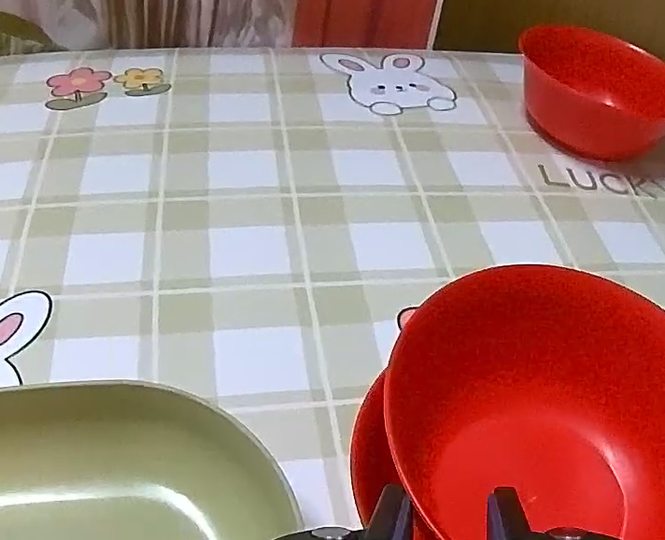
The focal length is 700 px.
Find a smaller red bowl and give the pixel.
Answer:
(603, 93)

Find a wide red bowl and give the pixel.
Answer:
[552,416]

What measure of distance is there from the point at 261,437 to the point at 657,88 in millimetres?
309

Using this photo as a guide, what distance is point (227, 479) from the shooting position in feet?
0.596

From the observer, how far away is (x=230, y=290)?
256mm

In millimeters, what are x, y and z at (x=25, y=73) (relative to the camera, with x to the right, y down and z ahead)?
(-185, -116, 372)

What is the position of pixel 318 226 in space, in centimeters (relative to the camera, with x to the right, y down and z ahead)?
(-0.6, -1.8, 28.8)

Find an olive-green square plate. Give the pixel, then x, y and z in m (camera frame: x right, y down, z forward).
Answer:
[38,500], at (-0.085, 0.062, 0.175)

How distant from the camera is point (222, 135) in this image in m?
0.334

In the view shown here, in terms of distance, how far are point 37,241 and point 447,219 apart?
0.175 meters

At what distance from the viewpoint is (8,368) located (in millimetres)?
219

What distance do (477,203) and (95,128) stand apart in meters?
0.191

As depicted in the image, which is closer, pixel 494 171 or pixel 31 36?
pixel 494 171

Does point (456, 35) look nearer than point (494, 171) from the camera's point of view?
No

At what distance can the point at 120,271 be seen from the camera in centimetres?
25.8

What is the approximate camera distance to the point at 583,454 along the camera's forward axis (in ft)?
0.614

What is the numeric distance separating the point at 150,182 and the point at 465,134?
165 millimetres

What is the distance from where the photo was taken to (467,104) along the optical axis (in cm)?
38.7

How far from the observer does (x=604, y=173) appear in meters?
0.349

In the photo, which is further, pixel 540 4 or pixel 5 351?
pixel 540 4
